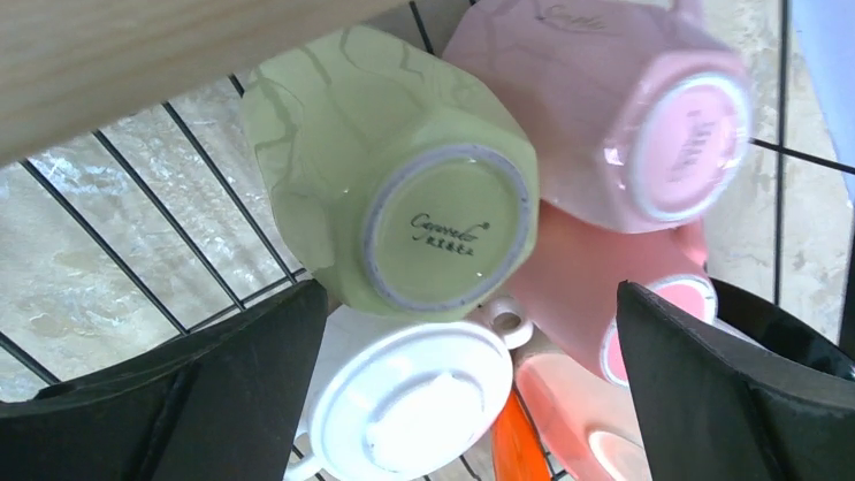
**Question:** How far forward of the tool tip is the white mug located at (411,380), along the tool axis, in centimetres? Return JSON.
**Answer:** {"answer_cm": 1.3}

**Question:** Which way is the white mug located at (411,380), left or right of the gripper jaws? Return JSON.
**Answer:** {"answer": "left"}

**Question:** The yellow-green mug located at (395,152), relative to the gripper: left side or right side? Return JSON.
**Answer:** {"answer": "left"}

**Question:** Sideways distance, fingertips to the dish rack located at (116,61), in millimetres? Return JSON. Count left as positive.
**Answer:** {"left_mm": 23}

